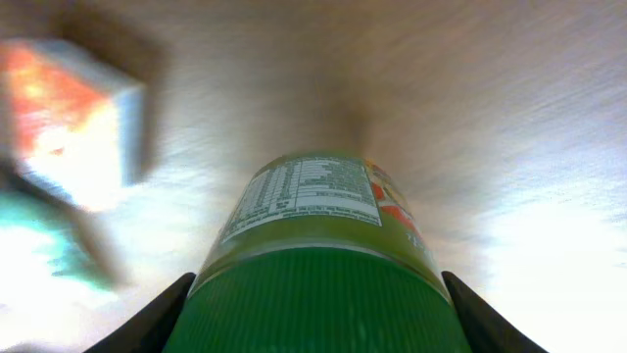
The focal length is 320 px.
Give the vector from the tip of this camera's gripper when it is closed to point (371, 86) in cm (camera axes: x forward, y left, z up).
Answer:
(3.3, -2.5, 7.1)

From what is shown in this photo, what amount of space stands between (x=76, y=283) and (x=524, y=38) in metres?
0.333

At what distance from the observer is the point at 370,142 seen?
0.141m

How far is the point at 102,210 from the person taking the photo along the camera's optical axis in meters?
0.222

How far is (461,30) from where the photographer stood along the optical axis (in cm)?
11.0

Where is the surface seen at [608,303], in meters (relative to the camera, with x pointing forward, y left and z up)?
(0.153, -0.144, -0.062)

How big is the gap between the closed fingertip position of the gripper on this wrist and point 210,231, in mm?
126

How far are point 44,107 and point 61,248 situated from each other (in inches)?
5.64

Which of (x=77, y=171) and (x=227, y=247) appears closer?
(x=227, y=247)

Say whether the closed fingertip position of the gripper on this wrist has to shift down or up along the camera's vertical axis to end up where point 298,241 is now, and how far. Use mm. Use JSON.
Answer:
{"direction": "up", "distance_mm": 21}

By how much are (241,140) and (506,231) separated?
0.438 ft

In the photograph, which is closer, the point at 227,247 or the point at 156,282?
the point at 227,247

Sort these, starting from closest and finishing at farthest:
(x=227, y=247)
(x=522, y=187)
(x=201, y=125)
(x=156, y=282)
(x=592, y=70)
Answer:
1. (x=227, y=247)
2. (x=592, y=70)
3. (x=522, y=187)
4. (x=201, y=125)
5. (x=156, y=282)

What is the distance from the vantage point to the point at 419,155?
0.138m

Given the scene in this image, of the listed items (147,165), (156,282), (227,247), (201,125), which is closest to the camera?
(227,247)

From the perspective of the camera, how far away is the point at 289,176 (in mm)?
92

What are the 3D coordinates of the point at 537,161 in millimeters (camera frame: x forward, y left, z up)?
(126, -91, 6)

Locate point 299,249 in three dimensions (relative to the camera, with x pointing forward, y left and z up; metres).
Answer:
(0.065, 0.002, -0.015)

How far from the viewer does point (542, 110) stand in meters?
0.116

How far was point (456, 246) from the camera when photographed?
159 mm

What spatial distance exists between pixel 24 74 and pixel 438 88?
0.180m

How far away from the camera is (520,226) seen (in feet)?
0.471

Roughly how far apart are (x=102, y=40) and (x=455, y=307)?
7.04 inches

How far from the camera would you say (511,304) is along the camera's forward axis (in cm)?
17.0

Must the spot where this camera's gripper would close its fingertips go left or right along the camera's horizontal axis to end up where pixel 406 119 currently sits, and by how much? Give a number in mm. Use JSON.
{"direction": "right", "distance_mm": 40}
